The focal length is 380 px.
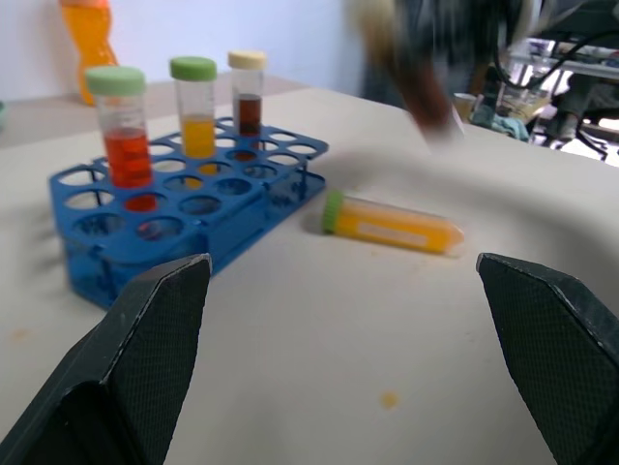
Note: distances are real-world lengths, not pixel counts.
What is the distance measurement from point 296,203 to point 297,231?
40mm

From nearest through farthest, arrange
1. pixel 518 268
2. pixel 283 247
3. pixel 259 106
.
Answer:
1. pixel 518 268
2. pixel 283 247
3. pixel 259 106

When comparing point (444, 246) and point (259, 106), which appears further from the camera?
point (259, 106)

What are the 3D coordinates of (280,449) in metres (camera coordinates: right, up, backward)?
(-0.013, -0.092, -0.161)

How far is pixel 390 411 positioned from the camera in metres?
0.183

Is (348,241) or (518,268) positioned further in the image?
(348,241)

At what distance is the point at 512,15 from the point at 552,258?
0.189 meters

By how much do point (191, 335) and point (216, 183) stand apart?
0.682 feet

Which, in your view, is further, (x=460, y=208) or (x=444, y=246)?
(x=460, y=208)

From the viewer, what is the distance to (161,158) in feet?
1.017

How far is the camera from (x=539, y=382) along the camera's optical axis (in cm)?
7.5

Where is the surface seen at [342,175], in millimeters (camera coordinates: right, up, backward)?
(35, 63, -416)

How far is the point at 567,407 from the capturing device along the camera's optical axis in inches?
2.66

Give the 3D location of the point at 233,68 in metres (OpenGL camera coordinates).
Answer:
(-0.069, 0.148, -0.337)

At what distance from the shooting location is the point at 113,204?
0.242 metres

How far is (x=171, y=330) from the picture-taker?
0.249ft

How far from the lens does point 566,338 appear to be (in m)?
0.068

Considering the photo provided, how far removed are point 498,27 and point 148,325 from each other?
28.2 centimetres

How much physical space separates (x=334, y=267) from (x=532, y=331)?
0.203 meters

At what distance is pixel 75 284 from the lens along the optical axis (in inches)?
9.33

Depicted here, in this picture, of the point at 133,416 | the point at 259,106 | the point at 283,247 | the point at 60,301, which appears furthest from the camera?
the point at 259,106

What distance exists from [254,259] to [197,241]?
5.4 cm

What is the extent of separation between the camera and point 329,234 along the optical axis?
0.317 meters
